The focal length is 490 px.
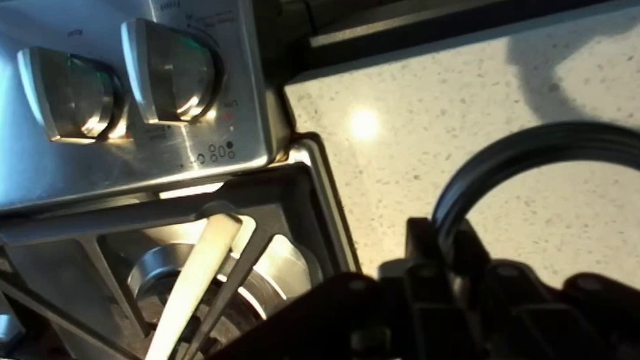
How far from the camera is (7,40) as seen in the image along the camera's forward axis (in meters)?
0.325

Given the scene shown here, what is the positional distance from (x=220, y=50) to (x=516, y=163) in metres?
0.182

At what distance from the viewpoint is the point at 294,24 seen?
331 mm

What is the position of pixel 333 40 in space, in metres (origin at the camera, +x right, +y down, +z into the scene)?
(0.009, -0.087, 0.310)

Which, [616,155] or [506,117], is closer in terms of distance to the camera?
[616,155]

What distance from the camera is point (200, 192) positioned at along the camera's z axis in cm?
30.0

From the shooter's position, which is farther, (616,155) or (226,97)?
(226,97)

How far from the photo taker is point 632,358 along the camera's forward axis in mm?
104

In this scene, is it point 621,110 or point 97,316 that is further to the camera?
point 97,316

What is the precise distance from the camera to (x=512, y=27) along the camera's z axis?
250 millimetres

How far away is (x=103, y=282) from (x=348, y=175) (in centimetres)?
18.4

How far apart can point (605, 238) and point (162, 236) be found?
29.9 cm

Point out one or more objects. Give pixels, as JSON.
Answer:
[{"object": "dark metal ring lid", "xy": [570, 142]}]

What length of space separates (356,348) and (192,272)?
21.7 cm

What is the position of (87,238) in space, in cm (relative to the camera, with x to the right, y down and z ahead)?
(-14.7, 3.7, 31.9)

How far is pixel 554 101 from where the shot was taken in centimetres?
25.1

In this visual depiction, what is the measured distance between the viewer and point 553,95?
250 millimetres

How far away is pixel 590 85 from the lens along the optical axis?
244mm
